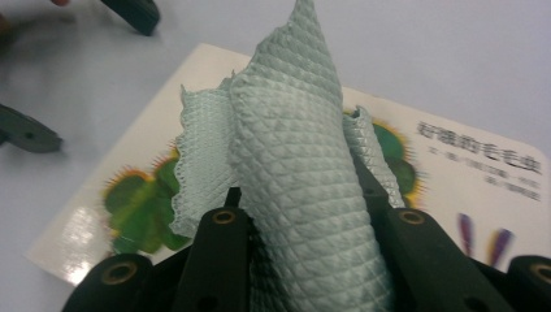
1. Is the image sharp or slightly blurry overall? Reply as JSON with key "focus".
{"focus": "slightly blurry"}
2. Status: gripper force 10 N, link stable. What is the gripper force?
10 N
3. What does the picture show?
A black gripper holds up a folded, textured cloth above a printed card or sheet on a pale surface.
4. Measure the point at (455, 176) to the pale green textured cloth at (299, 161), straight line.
0.089 m
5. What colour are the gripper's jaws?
Black
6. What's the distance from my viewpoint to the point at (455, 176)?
0.120 m
